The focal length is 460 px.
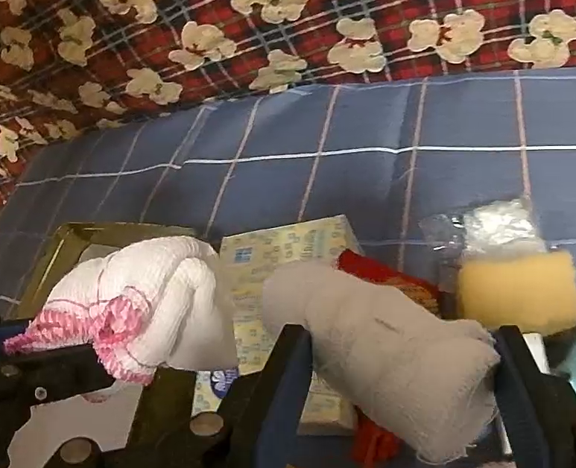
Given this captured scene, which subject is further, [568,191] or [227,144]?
[227,144]

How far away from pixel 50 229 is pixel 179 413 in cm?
34.4

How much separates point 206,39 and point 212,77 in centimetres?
5.5

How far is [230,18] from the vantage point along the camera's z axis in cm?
40.4

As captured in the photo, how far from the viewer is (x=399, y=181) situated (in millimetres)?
354

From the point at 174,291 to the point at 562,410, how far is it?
118mm

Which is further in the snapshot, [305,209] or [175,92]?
[175,92]

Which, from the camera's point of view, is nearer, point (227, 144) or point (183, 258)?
point (183, 258)

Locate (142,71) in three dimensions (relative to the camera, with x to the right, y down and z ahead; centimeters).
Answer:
(-17.5, -18.0, 48.6)

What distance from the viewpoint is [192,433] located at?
7.6 centimetres

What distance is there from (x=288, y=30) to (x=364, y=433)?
354 millimetres

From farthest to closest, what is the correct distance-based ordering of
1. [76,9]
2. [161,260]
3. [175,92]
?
[175,92], [76,9], [161,260]

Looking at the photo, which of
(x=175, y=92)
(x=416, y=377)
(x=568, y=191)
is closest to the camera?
(x=416, y=377)

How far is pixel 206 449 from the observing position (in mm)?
72

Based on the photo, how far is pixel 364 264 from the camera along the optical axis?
24.8 centimetres

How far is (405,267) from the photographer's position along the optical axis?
1.006 ft

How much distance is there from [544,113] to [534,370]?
13.01 inches

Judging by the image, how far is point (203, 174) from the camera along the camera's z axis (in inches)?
17.96

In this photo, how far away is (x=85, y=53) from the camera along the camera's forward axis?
470 millimetres

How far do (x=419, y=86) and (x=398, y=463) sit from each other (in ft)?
1.102

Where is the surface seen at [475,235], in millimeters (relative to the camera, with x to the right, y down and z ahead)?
(123, 1, 284)

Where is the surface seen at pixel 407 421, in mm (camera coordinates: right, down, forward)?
(26, 44, 98)

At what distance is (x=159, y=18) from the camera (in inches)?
16.36
